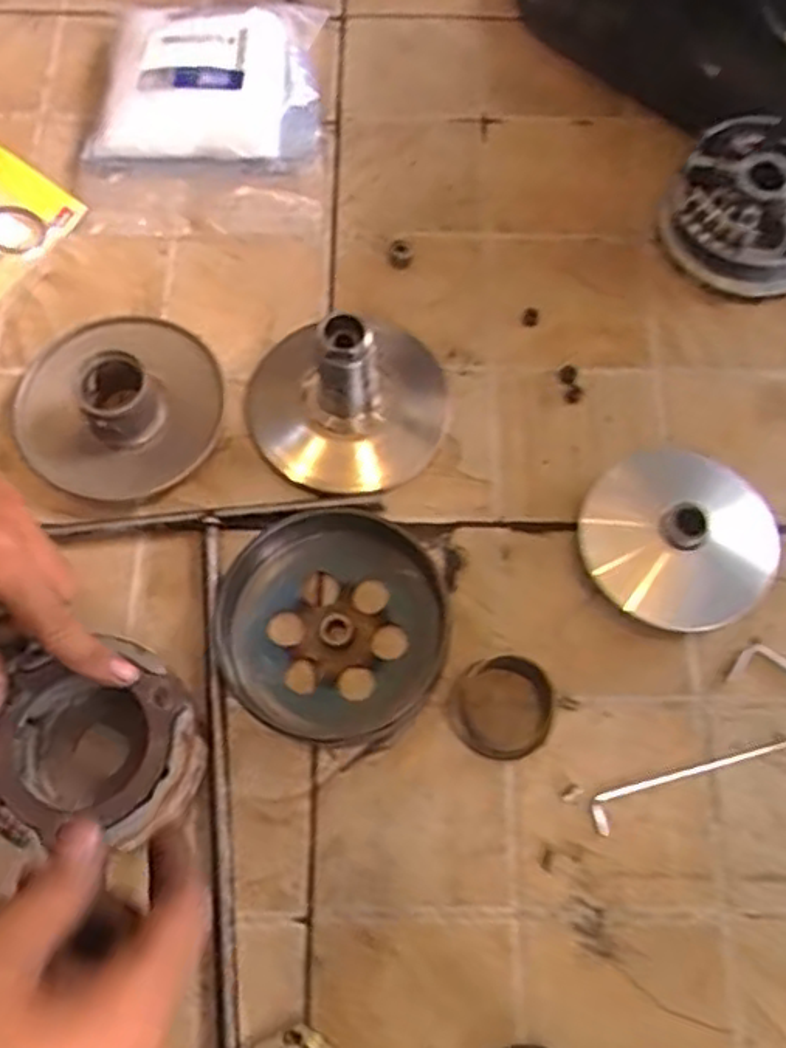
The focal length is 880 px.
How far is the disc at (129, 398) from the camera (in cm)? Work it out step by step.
Opposite edges: (10, 409), (223, 409)
Physical size ≈ 12.2 cm
Apparent size = 223 - 10 = 213 px
Depth = focal length × physical size / apparent size = 880 × 12.2 / 213 = 50.4 cm
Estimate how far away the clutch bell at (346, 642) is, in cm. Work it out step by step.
Opposite edges: (334, 510), (335, 746)
Physical size ≈ 12.3 cm
Apparent size = √((335 - 334)² + (746 - 510)²) = 236 px
Depth = focal length × physical size / apparent size = 880 × 12.3 / 236 = 45.9 cm
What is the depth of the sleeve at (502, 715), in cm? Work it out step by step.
Opposite edges: (449, 708), (556, 708)
Physical size ≈ 5.4 cm
Apparent size = 556 - 449 = 107 px
Depth = focal length × physical size / apparent size = 880 × 5.4 / 107 = 44.4 cm
